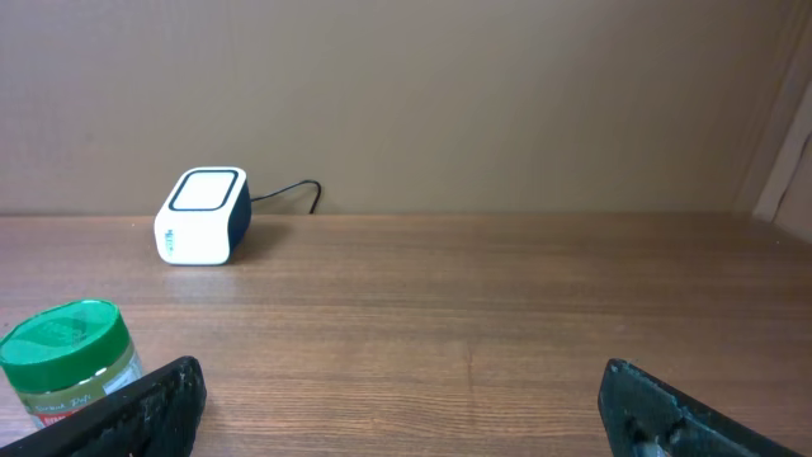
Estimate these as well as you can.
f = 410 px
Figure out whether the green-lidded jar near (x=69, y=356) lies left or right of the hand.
left
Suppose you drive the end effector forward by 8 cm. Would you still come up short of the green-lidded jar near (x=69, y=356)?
Yes
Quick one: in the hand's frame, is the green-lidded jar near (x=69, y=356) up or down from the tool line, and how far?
Down: 10.4 cm
